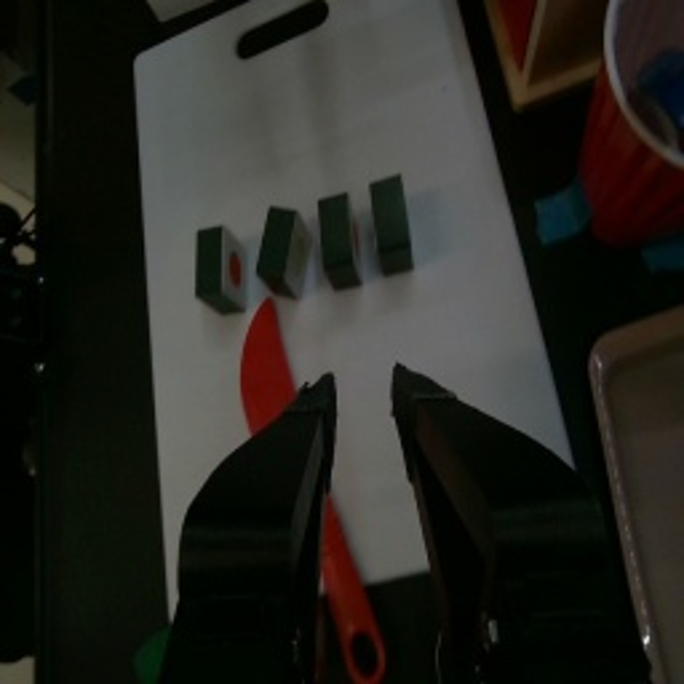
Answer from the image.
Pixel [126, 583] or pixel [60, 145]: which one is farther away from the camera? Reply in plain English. It would be pixel [60, 145].
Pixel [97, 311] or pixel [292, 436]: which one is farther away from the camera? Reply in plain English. It would be pixel [97, 311].
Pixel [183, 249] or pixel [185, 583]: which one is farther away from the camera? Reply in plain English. It would be pixel [183, 249].
